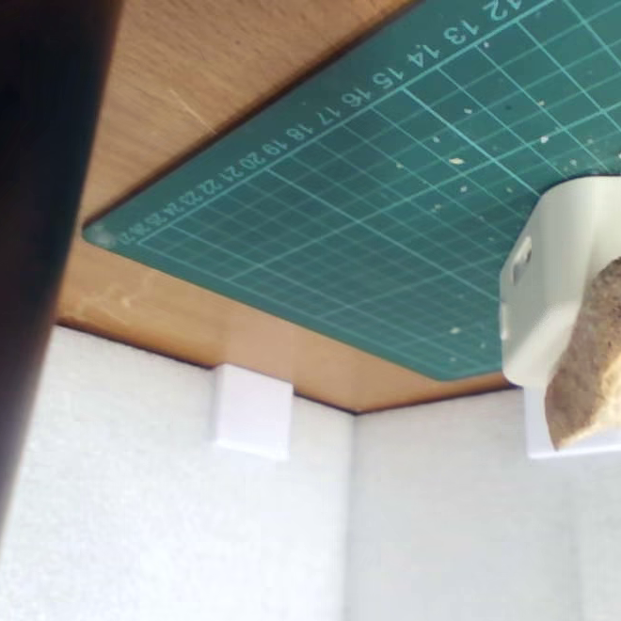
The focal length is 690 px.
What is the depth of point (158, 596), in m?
0.47
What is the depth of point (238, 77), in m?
0.23
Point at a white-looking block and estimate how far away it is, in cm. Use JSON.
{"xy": [251, 398], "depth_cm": 53.5}
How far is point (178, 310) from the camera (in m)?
0.43
